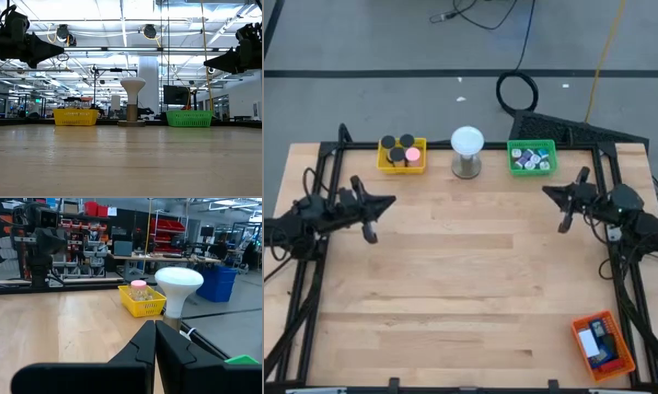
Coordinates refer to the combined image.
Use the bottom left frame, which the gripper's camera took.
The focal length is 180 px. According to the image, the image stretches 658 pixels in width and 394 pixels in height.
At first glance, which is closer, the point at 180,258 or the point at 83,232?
the point at 83,232

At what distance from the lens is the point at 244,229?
4.692 meters

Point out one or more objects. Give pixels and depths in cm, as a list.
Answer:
- pink disc (138, 284): 57.5 cm

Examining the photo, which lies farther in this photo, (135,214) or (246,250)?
(246,250)

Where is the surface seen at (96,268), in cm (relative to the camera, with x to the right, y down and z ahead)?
(-44.4, -36.0, 228.6)

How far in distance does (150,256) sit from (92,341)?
85.74 inches

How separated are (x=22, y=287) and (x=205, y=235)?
15.692 feet

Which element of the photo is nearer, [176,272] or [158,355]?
[158,355]

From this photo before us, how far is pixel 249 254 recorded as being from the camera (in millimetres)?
4806

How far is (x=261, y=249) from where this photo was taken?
4.709 meters

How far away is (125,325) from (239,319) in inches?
107.09

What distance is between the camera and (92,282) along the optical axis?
783 millimetres

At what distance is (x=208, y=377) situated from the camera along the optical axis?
0.041 metres

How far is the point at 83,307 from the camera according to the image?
1.893 feet

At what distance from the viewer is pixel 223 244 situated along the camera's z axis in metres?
4.676

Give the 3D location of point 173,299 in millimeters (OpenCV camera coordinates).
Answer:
(86, 7, 352)

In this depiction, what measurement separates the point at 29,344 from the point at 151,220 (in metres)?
4.585

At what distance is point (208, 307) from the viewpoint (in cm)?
295.0
